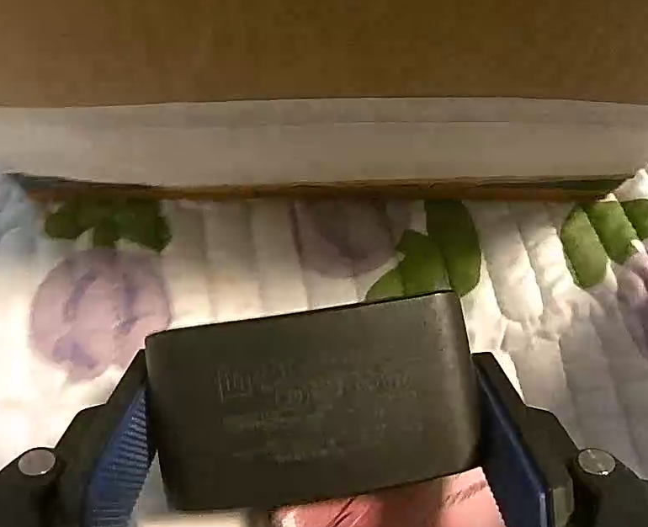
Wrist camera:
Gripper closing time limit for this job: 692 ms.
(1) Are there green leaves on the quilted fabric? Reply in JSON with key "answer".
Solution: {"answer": "yes"}
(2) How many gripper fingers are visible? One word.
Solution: Two
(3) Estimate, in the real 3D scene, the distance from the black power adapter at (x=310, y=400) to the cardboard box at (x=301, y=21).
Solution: 7 centimetres.
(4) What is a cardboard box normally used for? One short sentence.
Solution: It is used to store or carry things.
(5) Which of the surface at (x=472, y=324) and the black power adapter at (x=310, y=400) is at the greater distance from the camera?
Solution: The surface at (x=472, y=324).
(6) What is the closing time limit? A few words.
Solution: 692 ms
